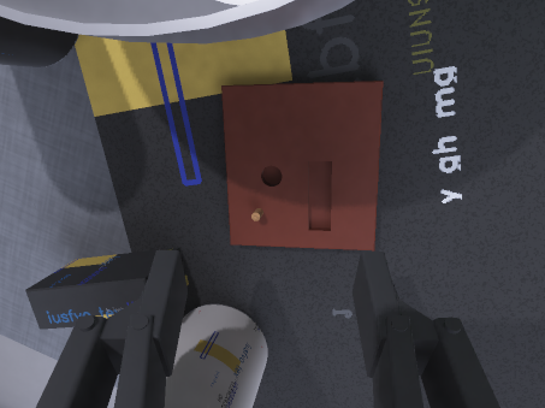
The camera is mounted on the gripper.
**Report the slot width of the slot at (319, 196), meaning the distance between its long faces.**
1 cm

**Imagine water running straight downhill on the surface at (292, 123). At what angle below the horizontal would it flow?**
0 deg

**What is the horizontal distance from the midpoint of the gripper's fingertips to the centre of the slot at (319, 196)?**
2 cm

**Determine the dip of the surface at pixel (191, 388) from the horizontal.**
90 deg

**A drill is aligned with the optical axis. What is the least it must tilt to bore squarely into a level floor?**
18 deg

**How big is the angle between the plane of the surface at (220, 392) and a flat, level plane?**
90 deg

